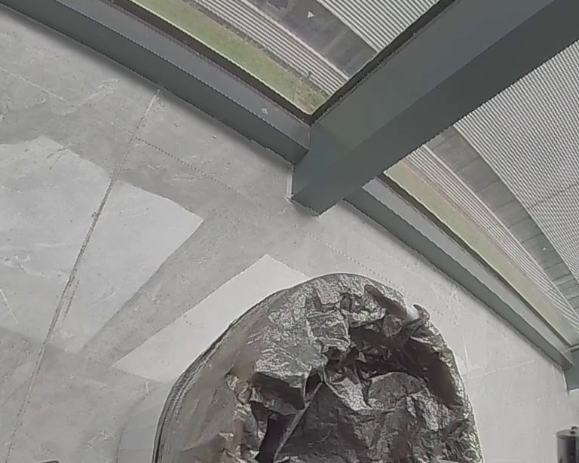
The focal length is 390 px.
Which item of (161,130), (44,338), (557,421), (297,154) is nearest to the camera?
(44,338)

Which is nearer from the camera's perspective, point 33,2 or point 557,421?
point 33,2

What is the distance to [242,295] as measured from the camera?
501 millimetres

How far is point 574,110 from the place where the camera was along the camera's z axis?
0.624 m

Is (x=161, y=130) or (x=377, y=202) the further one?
(x=377, y=202)

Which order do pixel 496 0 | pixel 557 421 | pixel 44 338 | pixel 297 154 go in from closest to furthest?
1. pixel 44 338
2. pixel 496 0
3. pixel 297 154
4. pixel 557 421

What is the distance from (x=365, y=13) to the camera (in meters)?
0.549

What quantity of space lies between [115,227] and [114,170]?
0.081m

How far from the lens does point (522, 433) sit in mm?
897

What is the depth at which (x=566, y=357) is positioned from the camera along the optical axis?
4.288 ft

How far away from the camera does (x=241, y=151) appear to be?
0.633 meters

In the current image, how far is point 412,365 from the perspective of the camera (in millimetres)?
287

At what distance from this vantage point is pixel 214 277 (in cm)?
48.6

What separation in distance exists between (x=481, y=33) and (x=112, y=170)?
48.1 centimetres

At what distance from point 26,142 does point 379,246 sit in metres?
0.627

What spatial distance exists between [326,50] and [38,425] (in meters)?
0.627

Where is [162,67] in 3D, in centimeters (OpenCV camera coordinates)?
(-18.3, -24.8, 54.7)

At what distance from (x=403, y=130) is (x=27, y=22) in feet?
1.852

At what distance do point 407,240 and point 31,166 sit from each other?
70.8cm

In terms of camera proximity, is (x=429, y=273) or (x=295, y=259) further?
(x=429, y=273)

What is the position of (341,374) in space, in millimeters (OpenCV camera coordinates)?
(41, 106, 281)

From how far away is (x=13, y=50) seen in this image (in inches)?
17.21

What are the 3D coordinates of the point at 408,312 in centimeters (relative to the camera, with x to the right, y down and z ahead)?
(8.4, 5.6, 26.9)
